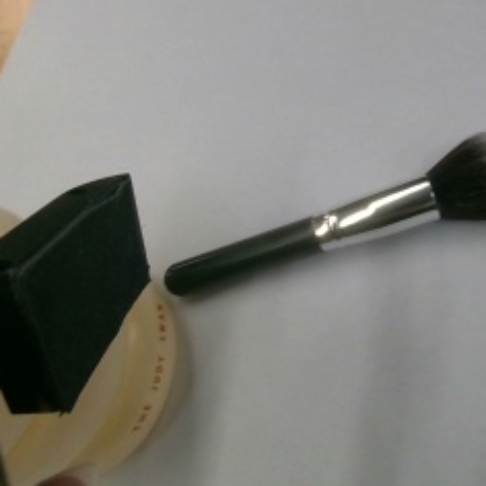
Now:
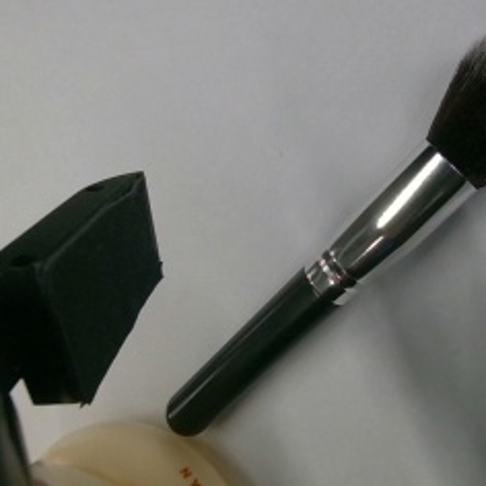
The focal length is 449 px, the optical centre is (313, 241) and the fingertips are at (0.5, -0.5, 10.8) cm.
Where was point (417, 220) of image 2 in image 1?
[395, 217]
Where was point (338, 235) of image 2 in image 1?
[344, 206]
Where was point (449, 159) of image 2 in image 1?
[433, 190]
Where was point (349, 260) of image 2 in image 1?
[342, 222]
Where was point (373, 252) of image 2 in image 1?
[359, 224]
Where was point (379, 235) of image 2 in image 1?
[368, 215]
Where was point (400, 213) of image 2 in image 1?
[387, 208]
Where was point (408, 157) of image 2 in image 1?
[405, 179]
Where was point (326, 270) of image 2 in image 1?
[326, 222]
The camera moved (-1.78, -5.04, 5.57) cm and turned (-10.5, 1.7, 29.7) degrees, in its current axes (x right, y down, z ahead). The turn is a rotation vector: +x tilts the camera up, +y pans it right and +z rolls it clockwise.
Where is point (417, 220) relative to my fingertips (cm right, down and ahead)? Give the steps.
Match in image 1: (395, 217)
Lens distortion: small
Corrected for the turn = (395, 217) rotated by (10.5, -1.7, -29.7) degrees = (340, 101)
Disparity in y = 101 - 220 = -119 px
Pixels from centre = 101 - 241 = -140 px
Depth = (focal length * move down - pixels from centre * move ahead) / disparity = (449 * (-5.04) - (-140) * 5.57) / (-119) = (-2262.96 - (-779.8)) / (-119) = -1483.16 / (-119) = 12.5 cm
Right of the camera = (x - centre x) * depth / focal length = (417 - 313) * 12.5 / 449 = 2.9 cm
Down from the camera = (y - centre y) * depth / focal length = (220 - 241) * 12.5 / 449 = -0.6 cm
From the fingertips = (right, down, depth) - fingertips = (2.9, -0.6, 12.5) - (0.5, -0.5, 10.8) = (2.4, -0.1, 1.7) cm
If I closed now, would that point be between the fingertips? no
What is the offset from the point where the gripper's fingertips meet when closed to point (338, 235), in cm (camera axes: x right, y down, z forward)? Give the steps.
Match in image 1: (344, 206)
Lens distortion: small
Corrected for the turn = (344, 206) rotated by (10.5, -1.7, -29.7) degrees = (289, 117)
Disparity in y = 117 - 235 = -118 px
Pixels from centre = 117 - 241 = -124 px
Depth = (focal length * move down - pixels from centre * move ahead) / disparity = (449 * (-5.04) - (-124) * 5.57) / (-118) = (-2262.96 - (-690.68)) / (-118) = -1572.28 / (-118) = 13.3 cm
Right of the camera = (x - centre x) * depth / focal length = (338 - 313) * 13.3 / 449 = 0.7 cm
Down from the camera = (y - centre y) * depth / focal length = (235 - 241) * 13.3 / 449 = -0.2 cm
From the fingertips = (right, down, depth) - fingertips = (0.7, -0.2, 13.3) - (0.5, -0.5, 10.8) = (0.2, 0.3, 2.5) cm
If I closed now, would that point be between the fingertips? no
